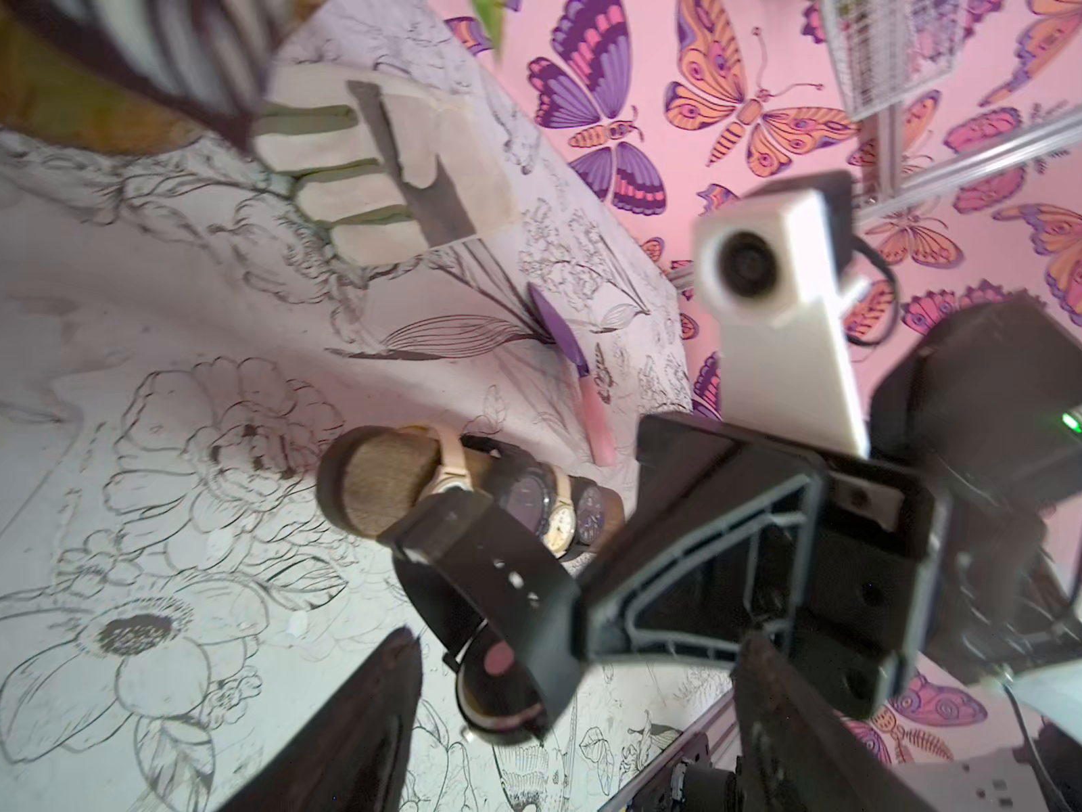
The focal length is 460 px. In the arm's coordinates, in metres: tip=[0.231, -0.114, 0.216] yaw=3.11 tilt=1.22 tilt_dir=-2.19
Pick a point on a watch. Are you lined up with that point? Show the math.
Watch: pixel (485, 578)
Spot straight below the gripper: (537, 653)
Gap right in the image ≈ -0.010 m
Gap up in the image ≈ 0.015 m
Image right, in the arm's axes = (cos(yaw), sin(yaw)) = (cos(3.11), sin(3.11)) = (-1.000, 0.032)
Image up, in the arm's axes = (-sin(yaw), cos(yaw)) = (-0.032, -1.000)
Move = gap right × image right + gap up × image up = -0.010 × (-1.000, 0.032) + 0.015 × (-0.032, -1.000) = (0.010, -0.015) m
Target = tip + move = (0.231, -0.114) + (0.010, -0.015) = (0.241, -0.129) m
Distance to move = √(0.010² + (-0.015)²) = 0.018 m
Lined up (within 0.02 m)? 0.018 < 0.02, so yes
